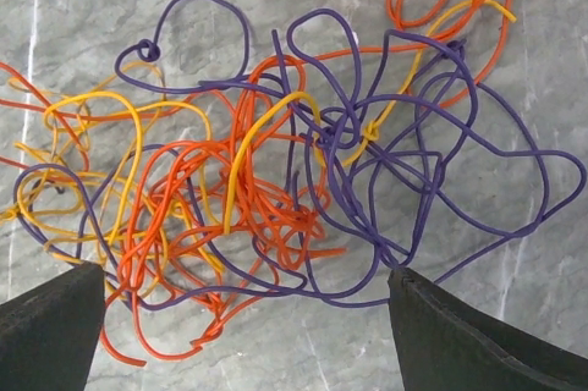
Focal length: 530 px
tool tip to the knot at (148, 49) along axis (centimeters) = 13
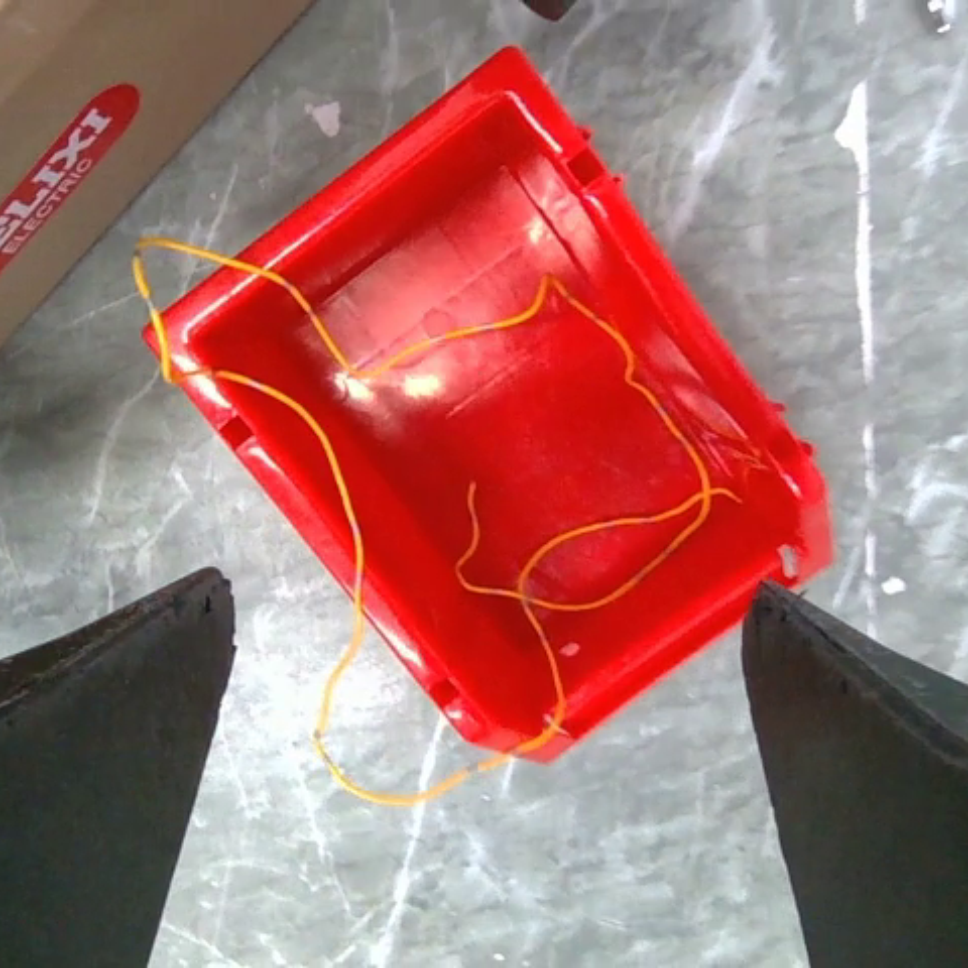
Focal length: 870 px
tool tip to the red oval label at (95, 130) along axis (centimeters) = 13
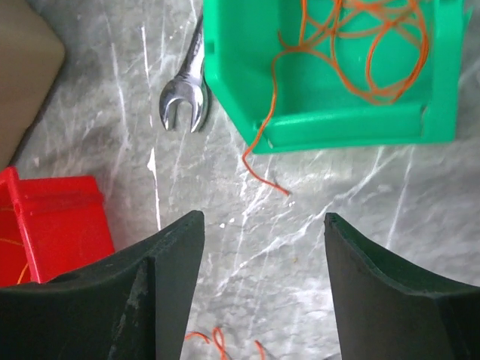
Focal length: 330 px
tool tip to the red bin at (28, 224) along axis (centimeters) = 5
